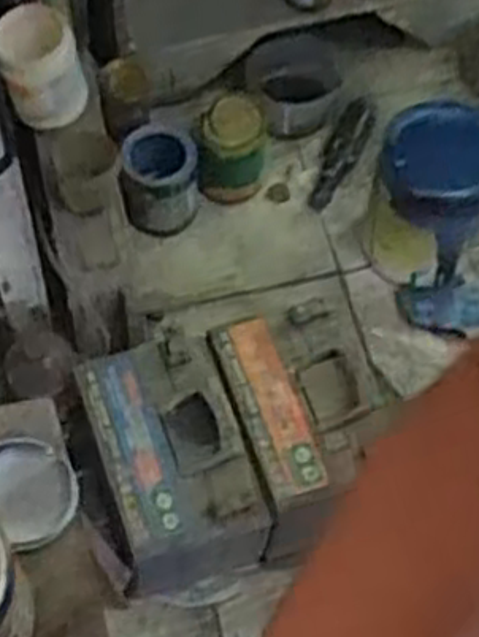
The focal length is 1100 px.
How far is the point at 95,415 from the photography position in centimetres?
132.4

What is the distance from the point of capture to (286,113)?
1808 millimetres

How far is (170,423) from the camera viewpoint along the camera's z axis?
133.2cm

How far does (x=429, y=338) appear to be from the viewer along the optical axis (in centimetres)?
169.7

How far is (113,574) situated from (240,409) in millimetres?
289

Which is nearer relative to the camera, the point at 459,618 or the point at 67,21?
the point at 459,618

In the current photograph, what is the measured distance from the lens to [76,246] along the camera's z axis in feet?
4.757

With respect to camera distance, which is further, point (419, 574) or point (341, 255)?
point (341, 255)

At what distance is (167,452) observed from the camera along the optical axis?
4.280ft

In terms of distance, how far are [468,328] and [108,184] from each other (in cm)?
59.2

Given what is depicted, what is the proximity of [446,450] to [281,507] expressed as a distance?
0.915 metres

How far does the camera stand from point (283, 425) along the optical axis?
133.8 centimetres

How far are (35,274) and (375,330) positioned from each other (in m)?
0.554

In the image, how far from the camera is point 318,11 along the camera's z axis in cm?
184.7

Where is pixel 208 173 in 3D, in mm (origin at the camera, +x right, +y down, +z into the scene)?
(-49, -219, 1733)

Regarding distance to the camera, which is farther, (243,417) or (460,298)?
(460,298)

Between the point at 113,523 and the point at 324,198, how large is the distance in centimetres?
65.4

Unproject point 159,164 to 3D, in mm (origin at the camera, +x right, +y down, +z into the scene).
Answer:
(-119, -223, 1654)

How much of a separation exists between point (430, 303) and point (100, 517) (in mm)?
620

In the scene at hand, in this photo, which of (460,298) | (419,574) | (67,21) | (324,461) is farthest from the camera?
(460,298)

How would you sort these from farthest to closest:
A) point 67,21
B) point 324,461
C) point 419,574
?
1. point 67,21
2. point 324,461
3. point 419,574

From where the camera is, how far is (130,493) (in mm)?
1273

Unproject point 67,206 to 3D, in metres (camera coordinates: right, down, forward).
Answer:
(-0.221, -0.141, 1.429)
